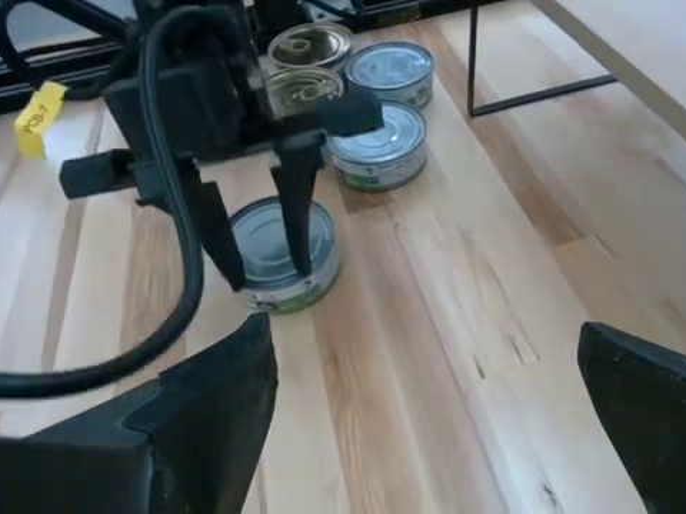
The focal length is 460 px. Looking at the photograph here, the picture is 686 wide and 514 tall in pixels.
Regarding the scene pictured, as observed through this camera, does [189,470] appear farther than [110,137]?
No

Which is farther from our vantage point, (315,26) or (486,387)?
(315,26)

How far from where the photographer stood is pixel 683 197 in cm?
33.1

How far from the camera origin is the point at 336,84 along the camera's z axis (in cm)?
42.4

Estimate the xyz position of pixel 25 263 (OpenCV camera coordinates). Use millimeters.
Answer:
(-259, 6, 406)

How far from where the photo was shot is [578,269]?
1.012 ft

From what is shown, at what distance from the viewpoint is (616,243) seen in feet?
1.04

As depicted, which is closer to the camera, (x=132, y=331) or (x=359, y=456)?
(x=359, y=456)

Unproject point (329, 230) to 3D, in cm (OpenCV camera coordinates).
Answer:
(-0.8, -1.8, 32.6)

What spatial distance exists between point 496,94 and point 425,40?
13.9cm

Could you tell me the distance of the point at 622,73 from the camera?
0.695ft

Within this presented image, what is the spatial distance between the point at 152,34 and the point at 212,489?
195mm

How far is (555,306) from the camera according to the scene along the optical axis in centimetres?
29.4

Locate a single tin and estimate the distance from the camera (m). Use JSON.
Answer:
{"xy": [280, 254], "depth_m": 0.322}

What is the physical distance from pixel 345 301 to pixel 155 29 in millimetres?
194

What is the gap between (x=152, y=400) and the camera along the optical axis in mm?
69

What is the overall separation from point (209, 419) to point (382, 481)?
0.20m

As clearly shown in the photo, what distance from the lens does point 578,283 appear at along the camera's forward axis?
0.30 m
